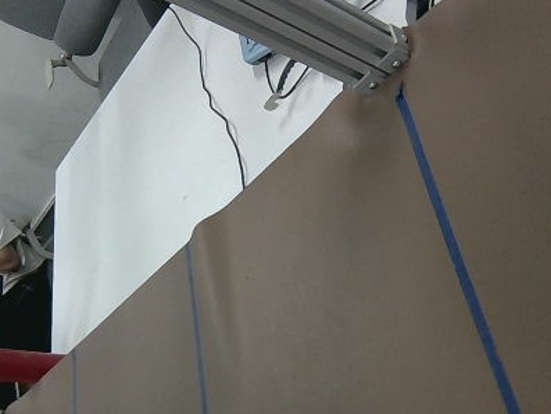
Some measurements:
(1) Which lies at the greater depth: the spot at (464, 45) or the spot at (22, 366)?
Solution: the spot at (22, 366)
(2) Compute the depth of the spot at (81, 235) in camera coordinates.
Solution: 147.9 cm
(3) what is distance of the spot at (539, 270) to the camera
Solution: 46.0 cm
